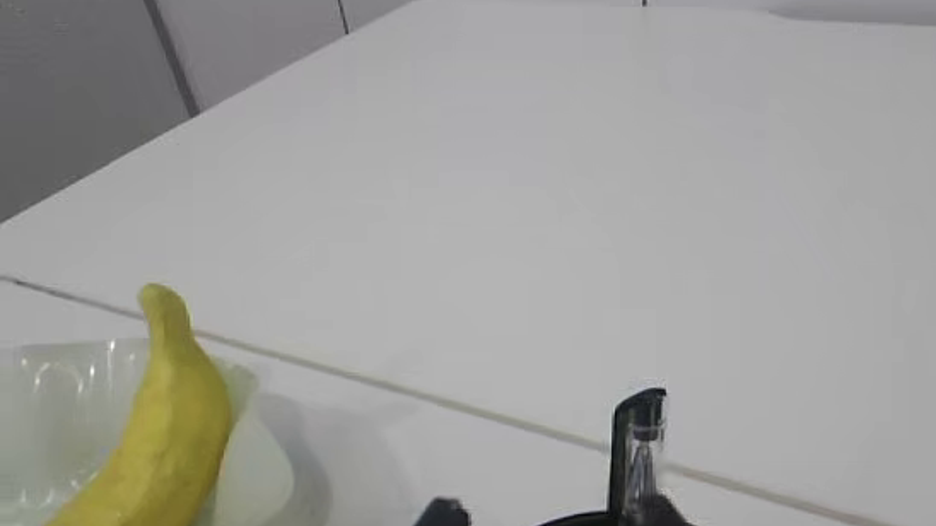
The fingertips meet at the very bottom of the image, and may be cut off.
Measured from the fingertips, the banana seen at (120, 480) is ten inches away.
